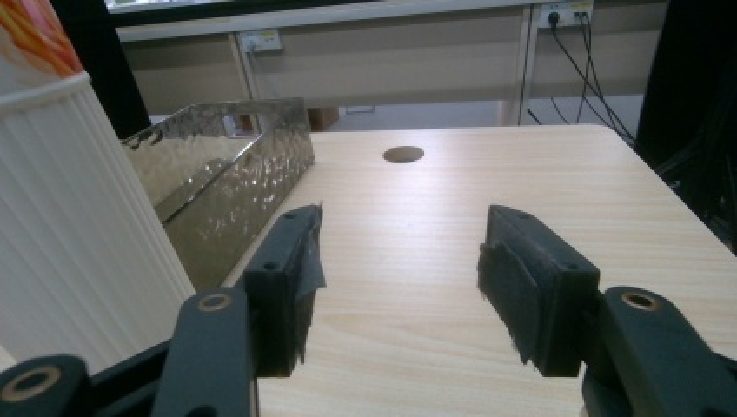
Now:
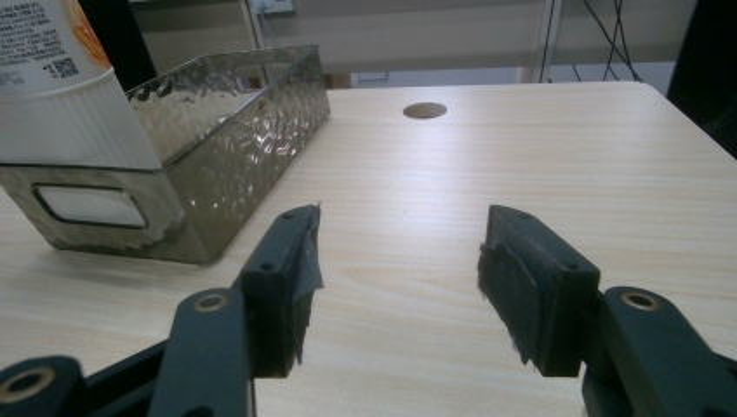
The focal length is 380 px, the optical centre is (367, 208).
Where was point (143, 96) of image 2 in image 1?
[135, 145]
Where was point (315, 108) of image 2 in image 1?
[299, 156]
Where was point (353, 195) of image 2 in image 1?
[335, 241]
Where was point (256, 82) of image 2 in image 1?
[244, 129]
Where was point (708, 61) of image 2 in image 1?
[672, 97]
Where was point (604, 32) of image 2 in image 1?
[576, 68]
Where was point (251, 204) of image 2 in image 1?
[238, 251]
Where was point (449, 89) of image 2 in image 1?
[425, 132]
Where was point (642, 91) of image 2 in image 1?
[604, 134]
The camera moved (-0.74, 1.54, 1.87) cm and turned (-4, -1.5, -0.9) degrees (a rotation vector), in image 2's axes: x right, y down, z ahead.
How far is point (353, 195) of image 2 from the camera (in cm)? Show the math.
In image 1: (335, 241)
Lens distortion: small
Without the rotation = (335, 241) rotated by (4, 1.5, 0.9) degrees = (345, 214)
Shift in y = 214 - 195 = 19 px
Pixels from centre = 214 - 208 = 6 px
Depth = (focal length × move down - pixels from centre × move ahead) / shift = (380 × 1.54 - 6 × 1.87) / 19 = (585.2 - 11.22) / 19 = 573.98 / 19 = 30.2 cm
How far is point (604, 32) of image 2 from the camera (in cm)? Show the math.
In image 1: (576, 68)
Lens distortion: small
Without the rotation = (576, 68) rotated by (4, 1.5, 0.9) degrees = (598, 38)
Shift in x = 598 - 604 = -6 px, too small to triangulate
Depth ≈ 140.3 cm
